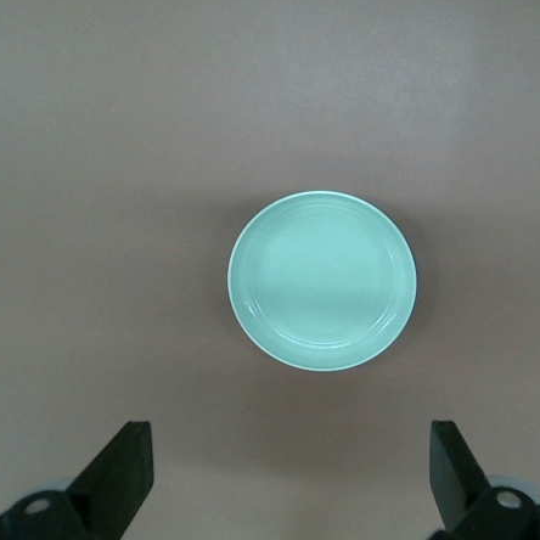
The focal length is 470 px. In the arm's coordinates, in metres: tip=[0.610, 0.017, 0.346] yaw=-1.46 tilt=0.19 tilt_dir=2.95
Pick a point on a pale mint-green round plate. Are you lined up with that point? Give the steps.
Pale mint-green round plate: at (322, 273)
Where the gripper would land: (330, 224)
Gap right in the image ≈ -0.009 m
Gap up in the image ≈ -0.053 m
Image right, in the arm's axes = (cos(yaw), sin(yaw)) = (cos(-1.46), sin(-1.46)) = (0.111, -0.994)
Image up, in the arm's axes = (-sin(yaw), cos(yaw)) = (0.994, 0.111)
Move = gap right × image right + gap up × image up = -0.009 × (0.111, -0.994) + (-0.053) × (0.994, 0.111) = (-0.054, 0.003) m
Target = tip + move = (0.610, 0.017) + (-0.054, 0.003) = (0.556, 0.020) m
Length of the move = √((-0.054)² + 0.003²) = 0.054 m
Lined up (within 0.02 m)? 0.054 ≥ 0.02, so no
